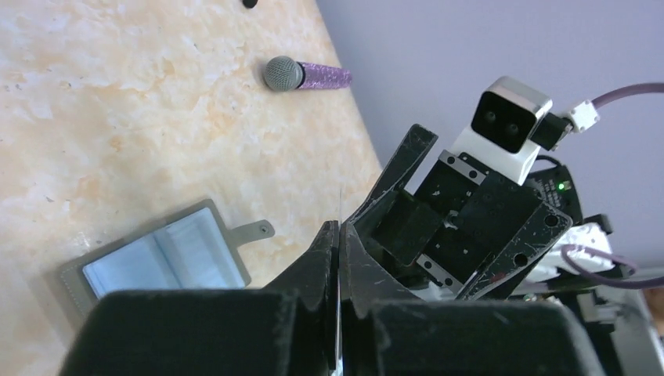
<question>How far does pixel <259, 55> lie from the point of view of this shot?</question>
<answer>around 50.1 centimeters</answer>
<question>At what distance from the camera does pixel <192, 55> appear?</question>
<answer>around 39.6 centimeters</answer>
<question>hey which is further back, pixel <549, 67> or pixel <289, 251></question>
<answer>pixel <549, 67></answer>
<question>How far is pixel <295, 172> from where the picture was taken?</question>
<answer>around 50.0 centimeters</answer>
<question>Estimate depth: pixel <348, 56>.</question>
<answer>around 74.8 centimeters</answer>
